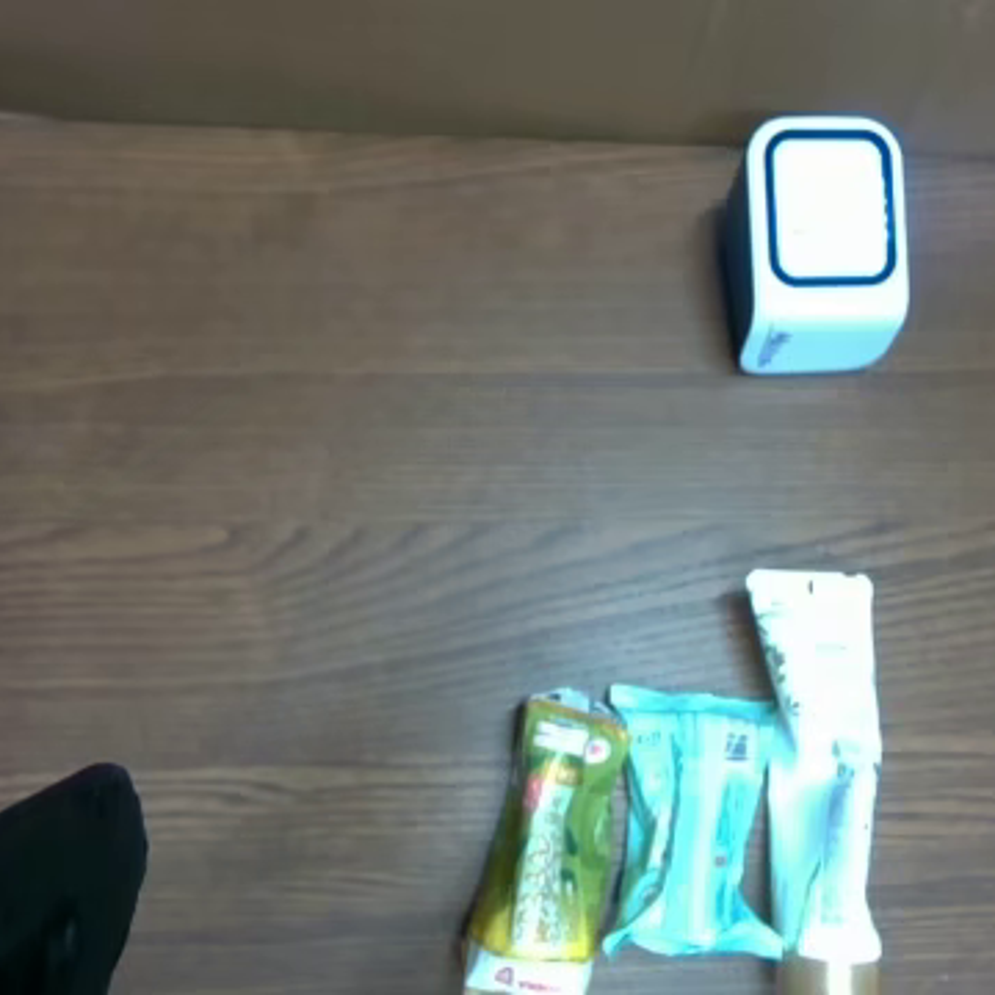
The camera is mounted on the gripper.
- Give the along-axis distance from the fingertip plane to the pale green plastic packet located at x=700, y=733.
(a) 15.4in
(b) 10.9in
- b
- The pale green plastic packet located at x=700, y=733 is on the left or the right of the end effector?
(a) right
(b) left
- a
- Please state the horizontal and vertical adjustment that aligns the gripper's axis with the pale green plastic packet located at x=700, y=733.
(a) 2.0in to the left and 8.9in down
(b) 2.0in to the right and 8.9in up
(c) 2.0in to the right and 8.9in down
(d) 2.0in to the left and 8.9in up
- c
